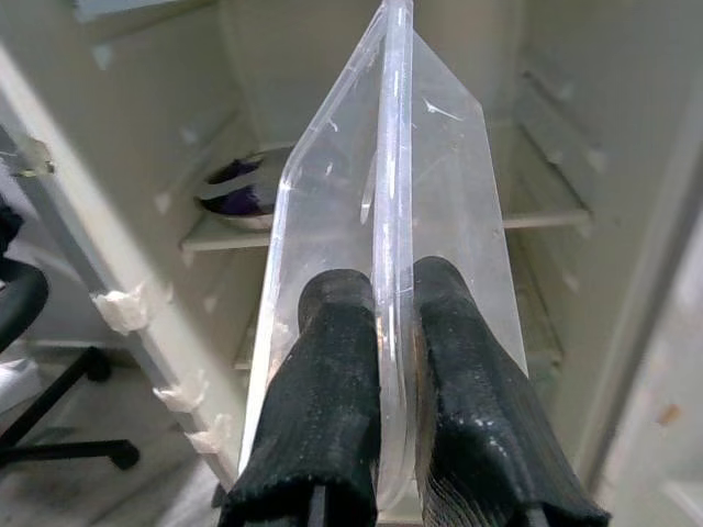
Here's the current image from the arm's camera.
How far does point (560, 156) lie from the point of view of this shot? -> 44.8 centimeters
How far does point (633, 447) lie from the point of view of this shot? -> 39.3 centimeters
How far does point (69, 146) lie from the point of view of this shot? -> 32.0 centimeters
